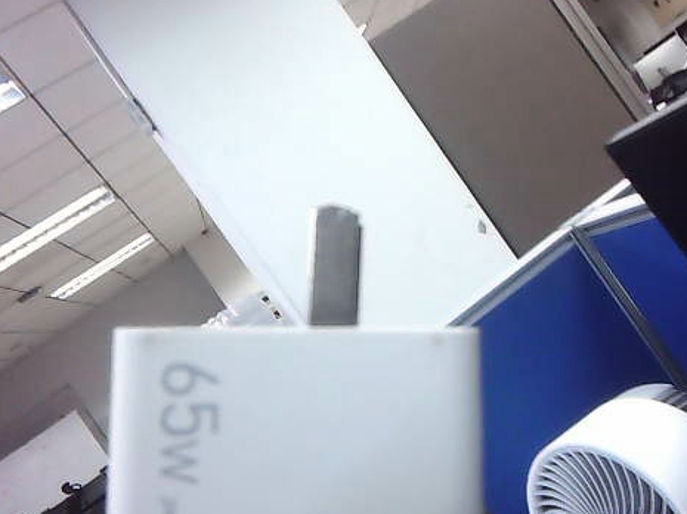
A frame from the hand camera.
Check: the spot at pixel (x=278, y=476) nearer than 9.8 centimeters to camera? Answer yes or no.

Yes

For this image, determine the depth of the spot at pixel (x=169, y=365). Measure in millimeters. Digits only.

77

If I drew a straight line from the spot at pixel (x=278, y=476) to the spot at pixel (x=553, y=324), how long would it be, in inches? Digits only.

20.4

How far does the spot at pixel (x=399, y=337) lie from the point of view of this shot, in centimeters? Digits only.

8.2

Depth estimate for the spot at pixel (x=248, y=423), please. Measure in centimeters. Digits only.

7.8

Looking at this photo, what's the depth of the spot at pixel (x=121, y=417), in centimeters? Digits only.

7.6

